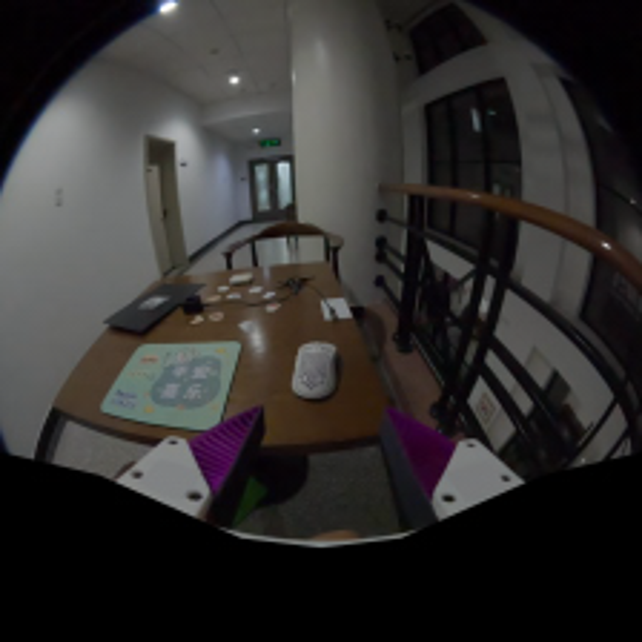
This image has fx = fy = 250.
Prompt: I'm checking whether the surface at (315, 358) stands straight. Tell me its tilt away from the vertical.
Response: approx. 82 degrees

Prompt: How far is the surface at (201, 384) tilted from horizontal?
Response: approx. 1 degree

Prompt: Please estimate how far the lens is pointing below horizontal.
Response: approx. 31 degrees

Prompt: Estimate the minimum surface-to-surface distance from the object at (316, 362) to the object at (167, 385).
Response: approx. 105mm

